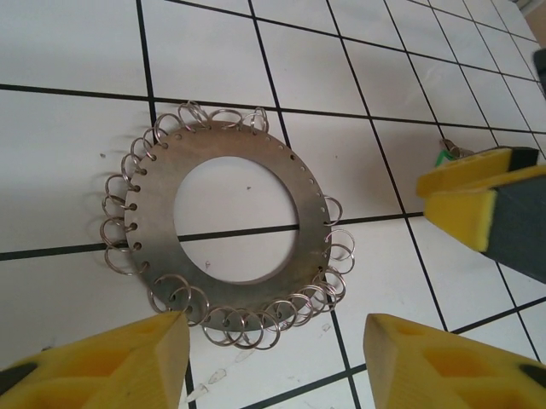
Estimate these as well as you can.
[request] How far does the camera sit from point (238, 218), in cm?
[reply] Looks like 22.3 centimetres.
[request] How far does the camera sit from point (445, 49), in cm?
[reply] Looks like 44.3 centimetres.
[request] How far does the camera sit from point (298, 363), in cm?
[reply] Looks like 20.4 centimetres.
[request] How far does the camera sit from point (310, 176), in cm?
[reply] Looks like 25.9 centimetres.
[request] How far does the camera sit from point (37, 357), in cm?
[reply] Looks like 6.7 centimetres.
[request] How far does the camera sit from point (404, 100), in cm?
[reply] Looks like 35.7 centimetres.
